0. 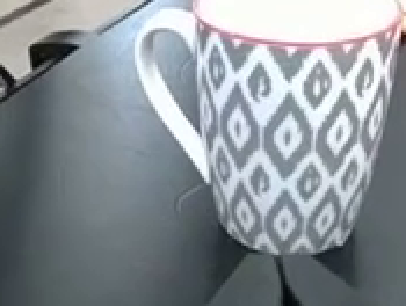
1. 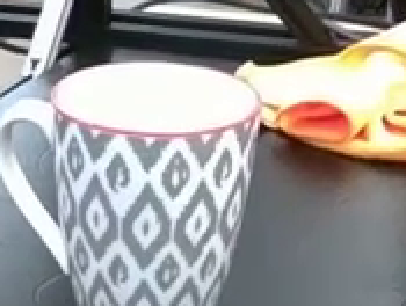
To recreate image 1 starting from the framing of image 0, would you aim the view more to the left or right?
right
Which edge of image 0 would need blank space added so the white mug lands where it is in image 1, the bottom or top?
top
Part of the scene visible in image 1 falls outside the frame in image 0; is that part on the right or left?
right
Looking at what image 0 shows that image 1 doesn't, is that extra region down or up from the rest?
down
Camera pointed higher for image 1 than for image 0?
yes
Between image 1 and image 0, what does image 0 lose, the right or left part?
right
